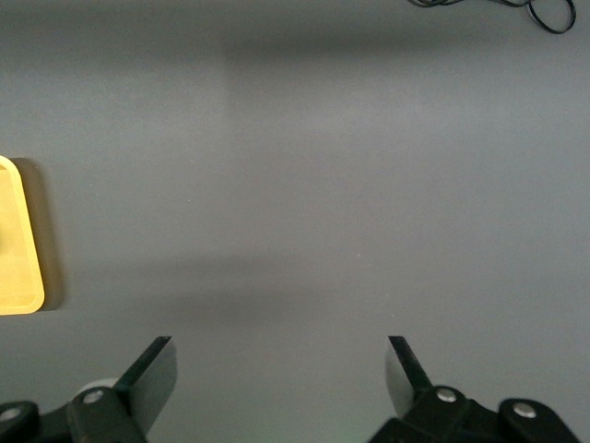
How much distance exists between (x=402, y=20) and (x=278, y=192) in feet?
1.031

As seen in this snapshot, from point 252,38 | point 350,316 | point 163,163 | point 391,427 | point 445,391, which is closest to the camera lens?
point 391,427

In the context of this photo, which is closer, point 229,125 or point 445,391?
point 445,391

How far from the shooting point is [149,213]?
22.96 inches

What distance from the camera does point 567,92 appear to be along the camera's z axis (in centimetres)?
53.3

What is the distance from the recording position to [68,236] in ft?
1.946

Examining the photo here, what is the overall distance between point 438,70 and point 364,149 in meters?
0.159

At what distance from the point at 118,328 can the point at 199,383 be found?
0.173 m

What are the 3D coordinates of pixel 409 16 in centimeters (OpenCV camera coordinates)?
(16.5, -30.4, 52.1)

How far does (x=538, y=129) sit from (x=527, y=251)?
0.193 m

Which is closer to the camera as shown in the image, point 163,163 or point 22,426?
point 22,426

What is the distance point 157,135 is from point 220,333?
0.347 meters

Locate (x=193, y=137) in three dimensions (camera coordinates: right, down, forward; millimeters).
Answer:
(-164, -133, 560)

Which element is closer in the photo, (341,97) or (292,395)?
(341,97)

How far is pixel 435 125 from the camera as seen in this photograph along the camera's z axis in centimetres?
54.7

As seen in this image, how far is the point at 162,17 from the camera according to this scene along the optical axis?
1.736 feet

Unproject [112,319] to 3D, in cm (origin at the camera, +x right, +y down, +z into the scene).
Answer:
(-32.2, 16.9, 61.8)

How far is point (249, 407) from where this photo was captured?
0.643m

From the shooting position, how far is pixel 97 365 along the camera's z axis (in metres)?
0.635

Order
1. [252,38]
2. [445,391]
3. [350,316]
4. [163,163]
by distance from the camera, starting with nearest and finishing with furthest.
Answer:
1. [445,391]
2. [252,38]
3. [163,163]
4. [350,316]

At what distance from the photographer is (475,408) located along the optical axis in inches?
4.04

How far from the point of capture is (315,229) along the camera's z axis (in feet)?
1.905

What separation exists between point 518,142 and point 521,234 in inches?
5.81
